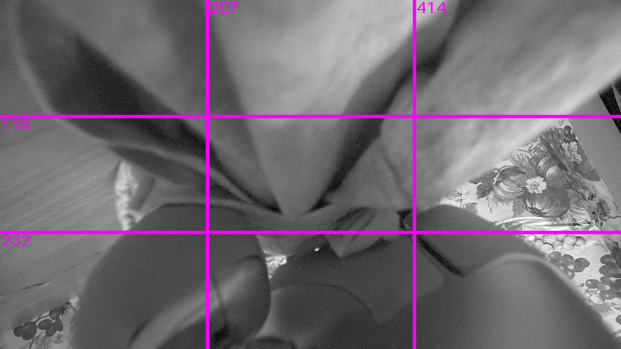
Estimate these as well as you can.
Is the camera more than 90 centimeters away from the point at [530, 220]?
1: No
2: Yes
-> 1
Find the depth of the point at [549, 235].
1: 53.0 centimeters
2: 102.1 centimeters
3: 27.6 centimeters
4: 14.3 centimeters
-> 1
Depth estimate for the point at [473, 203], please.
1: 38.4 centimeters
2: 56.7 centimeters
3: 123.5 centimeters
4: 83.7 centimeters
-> 2
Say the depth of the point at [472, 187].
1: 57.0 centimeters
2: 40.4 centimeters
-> 1
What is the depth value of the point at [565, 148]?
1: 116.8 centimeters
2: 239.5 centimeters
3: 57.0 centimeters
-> 3
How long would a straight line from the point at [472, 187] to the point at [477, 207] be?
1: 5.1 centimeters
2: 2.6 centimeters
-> 1
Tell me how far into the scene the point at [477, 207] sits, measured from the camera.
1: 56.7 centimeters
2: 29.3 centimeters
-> 1
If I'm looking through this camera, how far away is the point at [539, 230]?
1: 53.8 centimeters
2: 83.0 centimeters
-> 1
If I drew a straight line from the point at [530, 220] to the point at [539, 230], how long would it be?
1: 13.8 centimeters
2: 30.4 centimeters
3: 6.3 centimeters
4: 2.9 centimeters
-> 4
